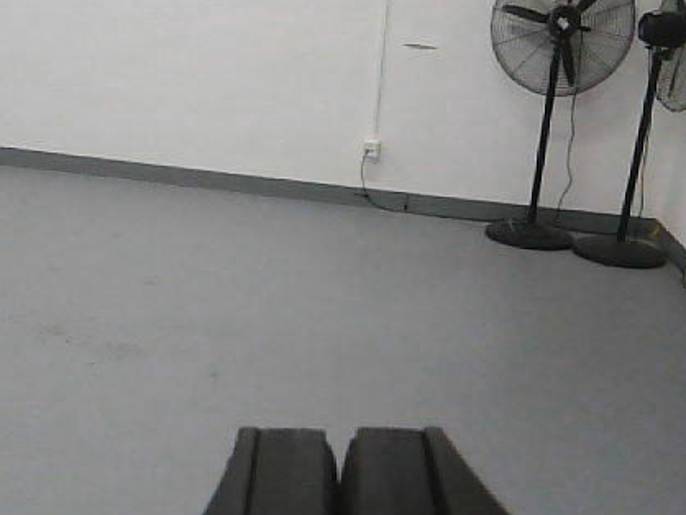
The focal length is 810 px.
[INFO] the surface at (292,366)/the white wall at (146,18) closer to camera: The surface at (292,366).
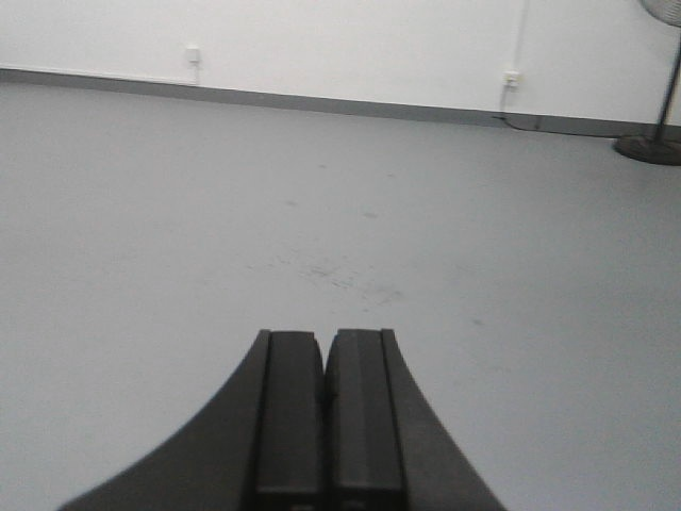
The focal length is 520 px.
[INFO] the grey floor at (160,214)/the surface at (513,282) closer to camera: The surface at (513,282).
